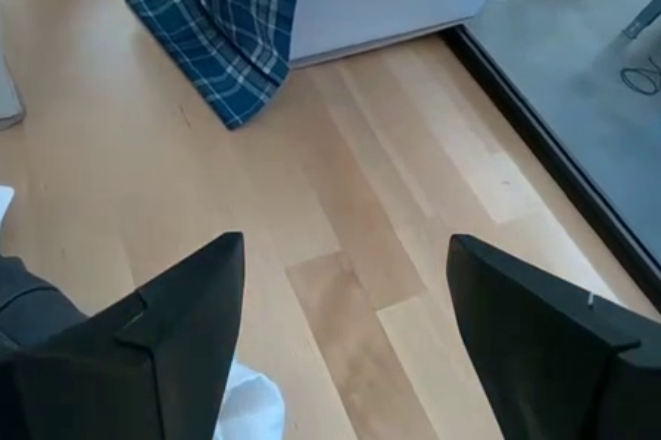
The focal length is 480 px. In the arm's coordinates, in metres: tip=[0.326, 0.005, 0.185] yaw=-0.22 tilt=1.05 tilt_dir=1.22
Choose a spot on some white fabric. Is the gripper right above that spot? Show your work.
White fabric: at (253, 403)
Where the gripper would land: (247, 423)
Error right in the image ≈ 0.003 m
Error up in the image ≈ 0.010 m
Image right, in the arm's axes = (cos(yaw), sin(yaw)) = (cos(-0.22), sin(-0.22)) = (0.976, -0.218)
Image up, in the arm's axes = (-sin(yaw), cos(yaw)) = (0.218, 0.976)
Move = error right · image right + error up · image up = 0.003 · (0.976, -0.218) + 0.010 · (0.218, 0.976) = (0.005, 0.009) m
Goal = tip + move = (0.326, 0.005) + (0.005, 0.009) = (0.331, 0.014) m
Length of the move = √(0.005² + 0.009²) = 0.010 m
Lined up (within 0.02 m)? 0.010 < 0.02, so yes
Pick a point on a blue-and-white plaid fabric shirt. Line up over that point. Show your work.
Blue-and-white plaid fabric shirt: at (214, 8)
Where the gripper would land: (247, 423)
Error right in the image ≈ -0.057 m
Error up in the image ≈ 0.298 m
Image right, in the arm's axes = (cos(yaw), sin(yaw)) = (cos(-0.22), sin(-0.22)) = (0.976, -0.218)
Image up, in the arm's axes = (-sin(yaw), cos(yaw)) = (0.218, 0.976)
Move = error right · image right + error up · image up = -0.057 · (0.976, -0.218) + 0.298 · (0.218, 0.976) = (0.009, 0.303) m
Goal = tip + move = (0.326, 0.005) + (0.009, 0.303) = (0.335, 0.308) m
Length of the move = √(0.009² + 0.303²) = 0.303 m
Lined up to begin with (within 0.02 m)? 0.303 ≥ 0.02, so no
